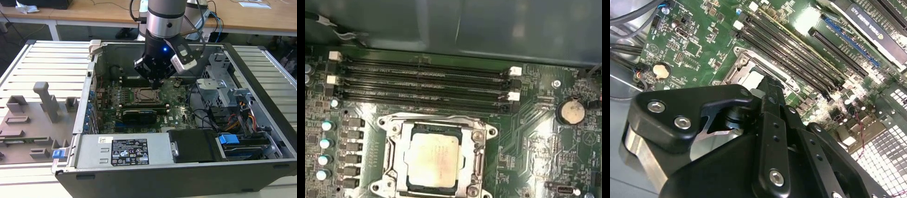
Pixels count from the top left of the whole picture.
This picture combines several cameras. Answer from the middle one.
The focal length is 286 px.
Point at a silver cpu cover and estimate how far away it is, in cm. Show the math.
Position in the image: (479, 165)
Edge pixels: (384, 156), (483, 163)
Apparent span = sqrt((483 - 384)^2 + (163 - 156)^2) = 99 px
Actual span ≈ 8.3 cm
Depth = focal length * actual span / apparent span = 286 * 8.3 / 99 = 24.0 cm
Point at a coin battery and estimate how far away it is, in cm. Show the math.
Position in the image: (572, 110)
Edge pixels: (555, 111), (585, 111)
Apparent span = 585 - 555 = 30 px
Actual span ≈ 2.4 cm
Depth = focal length * actual span / apparent span = 286 * 2.4 / 30 = 22.9 cm
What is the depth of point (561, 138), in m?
0.243
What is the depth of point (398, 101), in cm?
24.3
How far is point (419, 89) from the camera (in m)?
0.241
